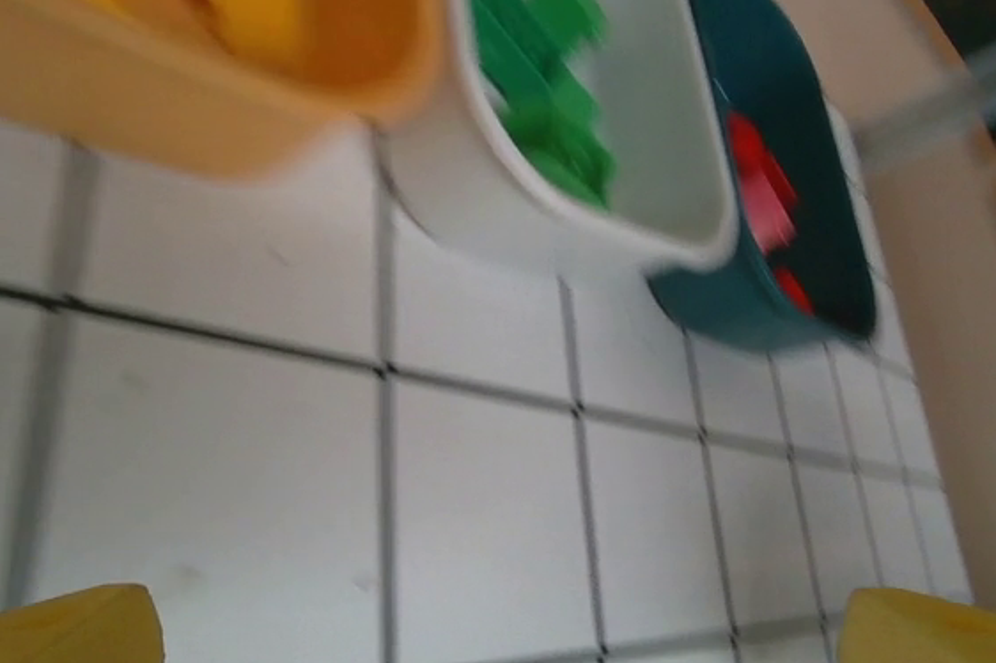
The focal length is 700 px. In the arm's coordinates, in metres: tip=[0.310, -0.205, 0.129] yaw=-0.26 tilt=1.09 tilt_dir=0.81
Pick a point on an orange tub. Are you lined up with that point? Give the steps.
Orange tub: at (22, 50)
Going straight down, the gripper lands at: (174, 647)
Error right in the image ≈ -0.071 m
Error up in the image ≈ 0.114 m
Image right, in the arm's axes = (cos(yaw), sin(yaw)) = (cos(-0.26), sin(-0.26)) = (0.966, -0.257)
Image up, in the arm's axes = (-sin(yaw), cos(yaw)) = (0.257, 0.966)
Move = error right × image right + error up × image up = -0.071 × (0.966, -0.257) + 0.114 × (0.257, 0.966) = (-0.039, 0.128) m
Target = tip + move = (0.310, -0.205) + (-0.039, 0.128) = (0.271, -0.077) m
Distance to move = √((-0.039)² + 0.128²) = 0.134 m
Lined up (within 0.02 m)? 0.134 ≥ 0.02, so no
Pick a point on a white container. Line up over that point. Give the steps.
White container: at (466, 185)
Going straight down, the gripper lands at: (174, 647)
Error right in the image ≈ 0.055 m
Error up in the image ≈ 0.147 m
Image right, in the arm's axes = (cos(yaw), sin(yaw)) = (cos(-0.26), sin(-0.26)) = (0.966, -0.257)
Image up, in the arm's axes = (-sin(yaw), cos(yaw)) = (0.257, 0.966)
Move = error right × image right + error up × image up = 0.055 × (0.966, -0.257) + 0.147 × (0.257, 0.966) = (0.091, 0.128) m
Target = tip + move = (0.310, -0.205) + (0.091, 0.128) = (0.401, -0.077) m
Distance to move = √(0.091² + 0.128²) = 0.157 m
Already lined up (within 0.02 m)? 0.157 ≥ 0.02, so no
